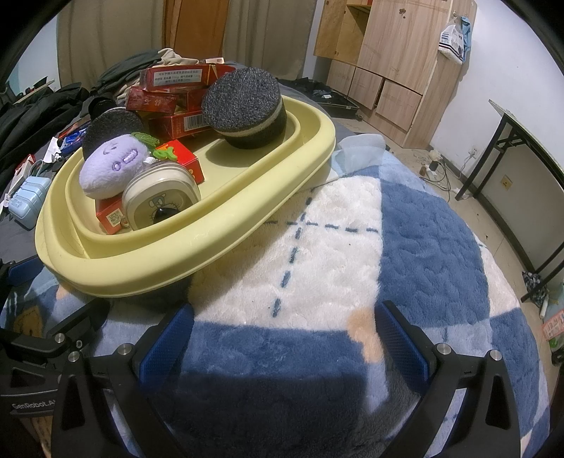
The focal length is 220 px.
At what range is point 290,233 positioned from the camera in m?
0.14

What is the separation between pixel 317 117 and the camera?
177 millimetres

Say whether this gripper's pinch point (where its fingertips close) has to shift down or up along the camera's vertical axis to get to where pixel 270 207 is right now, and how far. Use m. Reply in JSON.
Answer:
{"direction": "up", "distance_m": 0.055}

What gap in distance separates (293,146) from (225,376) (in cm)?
16.1

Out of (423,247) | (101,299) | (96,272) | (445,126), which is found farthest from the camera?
(445,126)

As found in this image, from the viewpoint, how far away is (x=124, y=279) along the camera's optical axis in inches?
2.98

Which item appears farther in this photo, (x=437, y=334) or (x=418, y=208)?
(x=418, y=208)

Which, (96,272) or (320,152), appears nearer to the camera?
(96,272)

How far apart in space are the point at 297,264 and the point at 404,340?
7.1 cm

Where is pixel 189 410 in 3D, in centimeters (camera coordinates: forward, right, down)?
(7.3, -4.4, 7.9)

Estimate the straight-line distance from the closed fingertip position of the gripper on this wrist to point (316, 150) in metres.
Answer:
0.10

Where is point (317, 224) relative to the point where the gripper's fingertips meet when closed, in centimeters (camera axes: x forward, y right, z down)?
(1.3, 2.1, -4.8)

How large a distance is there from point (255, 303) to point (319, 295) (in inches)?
1.37

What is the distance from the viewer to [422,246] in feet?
0.44

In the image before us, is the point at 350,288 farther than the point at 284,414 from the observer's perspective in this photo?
Yes

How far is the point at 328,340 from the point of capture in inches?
3.95

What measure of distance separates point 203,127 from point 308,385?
232 mm

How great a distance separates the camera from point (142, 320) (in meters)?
0.10

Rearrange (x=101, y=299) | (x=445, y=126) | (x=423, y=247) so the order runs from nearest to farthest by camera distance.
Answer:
(x=101, y=299), (x=423, y=247), (x=445, y=126)

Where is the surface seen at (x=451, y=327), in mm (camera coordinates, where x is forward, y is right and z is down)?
(102, 107, 54)

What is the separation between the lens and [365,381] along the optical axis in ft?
0.28

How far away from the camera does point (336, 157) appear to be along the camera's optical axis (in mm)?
186

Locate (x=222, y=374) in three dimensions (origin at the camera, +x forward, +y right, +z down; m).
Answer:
(0.086, -0.028, 0.062)

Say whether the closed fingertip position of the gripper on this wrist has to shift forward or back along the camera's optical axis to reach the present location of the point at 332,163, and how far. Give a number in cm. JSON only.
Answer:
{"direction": "forward", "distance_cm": 5.3}

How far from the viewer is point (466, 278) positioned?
0.12 meters

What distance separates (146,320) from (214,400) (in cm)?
5.6

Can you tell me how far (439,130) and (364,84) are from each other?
29.58 inches
